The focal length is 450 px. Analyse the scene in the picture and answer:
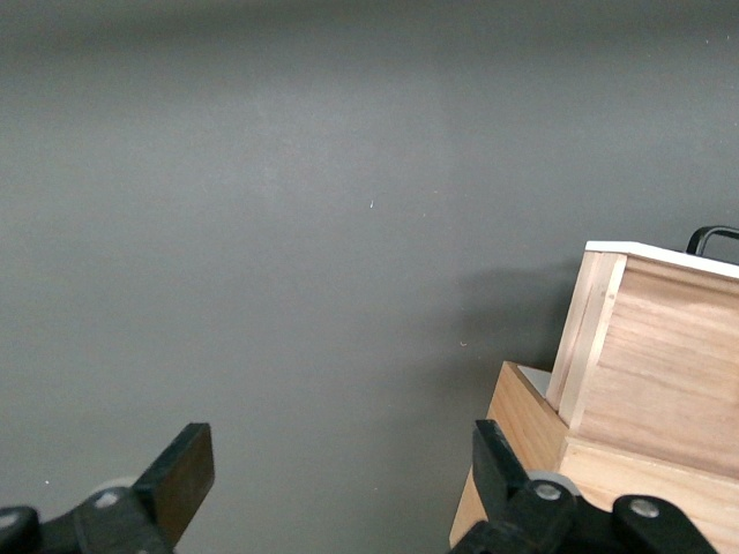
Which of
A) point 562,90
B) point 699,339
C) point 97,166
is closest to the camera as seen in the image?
point 699,339

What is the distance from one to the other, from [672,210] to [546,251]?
0.15 m

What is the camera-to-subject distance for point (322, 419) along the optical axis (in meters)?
0.58

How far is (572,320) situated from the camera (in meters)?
0.43

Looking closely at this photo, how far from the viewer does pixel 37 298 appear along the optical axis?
0.58m

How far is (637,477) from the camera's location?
352 millimetres

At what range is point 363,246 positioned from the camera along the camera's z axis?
1.795ft

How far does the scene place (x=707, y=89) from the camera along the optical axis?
50.1cm

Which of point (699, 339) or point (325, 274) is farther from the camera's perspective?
point (325, 274)

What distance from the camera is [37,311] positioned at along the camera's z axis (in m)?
0.58

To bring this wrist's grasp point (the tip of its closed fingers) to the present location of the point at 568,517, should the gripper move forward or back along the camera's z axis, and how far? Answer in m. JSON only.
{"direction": "back", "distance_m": 0.067}

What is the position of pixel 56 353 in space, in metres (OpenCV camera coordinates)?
(-0.421, 0.095, 0.589)

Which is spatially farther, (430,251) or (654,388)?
(430,251)

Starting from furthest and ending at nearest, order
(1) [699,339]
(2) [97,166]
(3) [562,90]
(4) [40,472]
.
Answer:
(4) [40,472], (2) [97,166], (3) [562,90], (1) [699,339]

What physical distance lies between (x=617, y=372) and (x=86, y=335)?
63.1 centimetres

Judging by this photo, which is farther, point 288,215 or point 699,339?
point 288,215

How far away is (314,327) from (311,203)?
0.504ft

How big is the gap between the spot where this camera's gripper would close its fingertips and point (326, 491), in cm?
49.1

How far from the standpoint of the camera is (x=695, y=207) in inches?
20.51

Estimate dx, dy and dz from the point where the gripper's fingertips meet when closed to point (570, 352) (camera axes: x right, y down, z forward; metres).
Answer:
(0.195, 0.004, 0.252)

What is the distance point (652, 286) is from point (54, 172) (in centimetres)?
68.5

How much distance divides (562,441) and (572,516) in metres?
0.30

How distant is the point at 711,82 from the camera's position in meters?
0.50

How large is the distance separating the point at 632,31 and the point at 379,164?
31.8 centimetres

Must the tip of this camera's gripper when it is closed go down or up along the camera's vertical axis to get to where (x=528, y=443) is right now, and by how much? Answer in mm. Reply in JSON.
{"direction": "down", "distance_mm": 93}

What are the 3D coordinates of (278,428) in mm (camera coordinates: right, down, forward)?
(-124, 194, 590)

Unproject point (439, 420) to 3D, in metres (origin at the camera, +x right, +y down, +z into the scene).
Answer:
(0.086, 0.179, 0.577)
